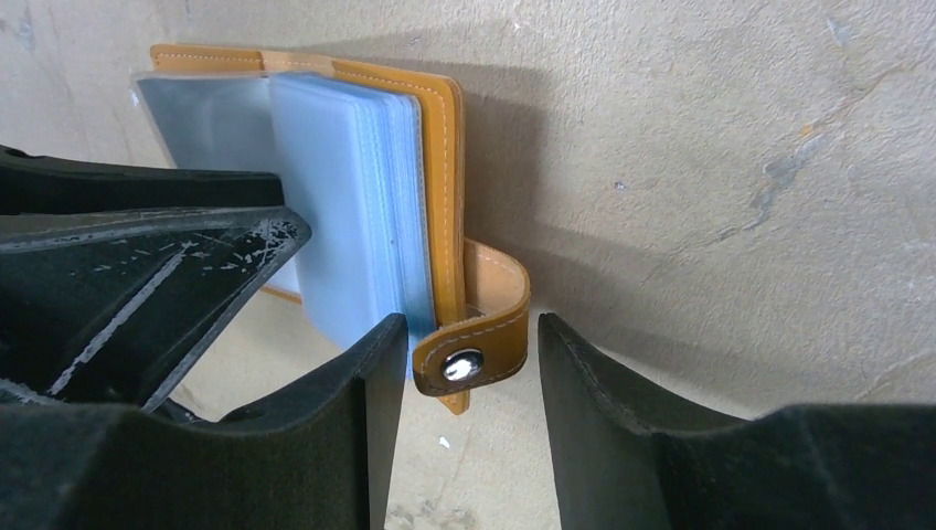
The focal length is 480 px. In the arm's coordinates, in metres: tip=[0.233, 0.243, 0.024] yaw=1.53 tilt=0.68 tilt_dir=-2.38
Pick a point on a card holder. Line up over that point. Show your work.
Card holder: pixel (479, 276)
Spot straight below the gripper: (471, 321)
Gap right in the picture ≈ 0.002 m
Gap up in the picture ≈ 0.016 m
Picture right, in the arm's axes = (cos(yaw), sin(yaw)) = (cos(1.53), sin(1.53)) = (0.041, 0.999)
Picture up, in the arm's axes = (-sin(yaw), cos(yaw)) = (-0.999, 0.041)
Move = gap right · picture right + gap up · picture up = 0.002 · (0.041, 0.999) + 0.016 · (-0.999, 0.041) = (-0.016, 0.003) m
New position = tip + move = (0.233, 0.243) + (-0.016, 0.003) = (0.217, 0.246) m
Length of the move = √((-0.016)² + 0.003²) = 0.016 m
Lined up before moving (within 0.02 m)? 0.016 < 0.02, so yes
